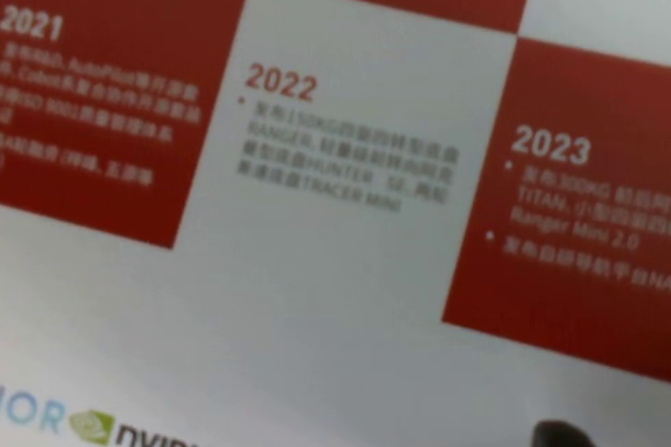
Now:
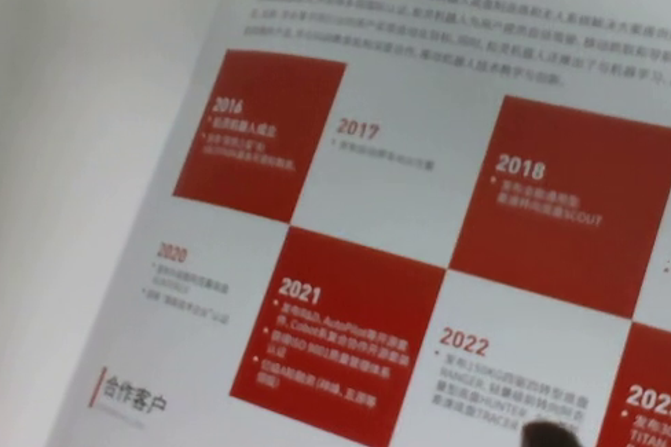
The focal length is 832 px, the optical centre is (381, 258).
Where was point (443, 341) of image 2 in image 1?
[250, 84]
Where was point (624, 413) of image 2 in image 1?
[509, 165]
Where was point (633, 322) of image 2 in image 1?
[518, 38]
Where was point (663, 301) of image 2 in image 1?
[560, 6]
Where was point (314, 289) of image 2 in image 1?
[52, 19]
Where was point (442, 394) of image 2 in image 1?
[251, 159]
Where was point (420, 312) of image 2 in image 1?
[214, 44]
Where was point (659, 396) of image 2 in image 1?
[555, 138]
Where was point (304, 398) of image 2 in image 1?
[44, 179]
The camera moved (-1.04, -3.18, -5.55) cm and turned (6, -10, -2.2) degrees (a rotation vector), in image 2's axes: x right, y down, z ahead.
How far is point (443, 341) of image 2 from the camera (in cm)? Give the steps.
Same point in image 1: (250, 84)
Lens distortion: small
Without the rotation = (250, 84) rotated by (-6, 10, 2.2) degrees = (402, 173)
Parallax in y = 173 - 341 = -168 px
Pixels from centre = 173 - 258 = -85 px
Depth = (focal length × move down - pixels from centre × move ahead) / parallax = (832 × (-3.18) - (-85) × (-5.55)) / (-168) = (-2645.76 - 471.75) / (-168) = -3117.51 / (-168) = 18.6 cm
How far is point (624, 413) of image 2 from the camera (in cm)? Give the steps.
Same point in image 1: (509, 165)
Lens distortion: small
Without the rotation = (509, 165) rotated by (-6, 10, 2.2) degrees = (664, 259)
Parallax in y = 259 - 413 = -154 px
Pixels from centre = 259 - 258 = 1 px
Depth = (focal length × move down - pixels from centre × move ahead) / parallax = (832 × (-3.18) - 1 × (-5.55)) / (-154) = (-2645.76 - (-5.55)) / (-154) = -2640.21 / (-154) = 17.1 cm
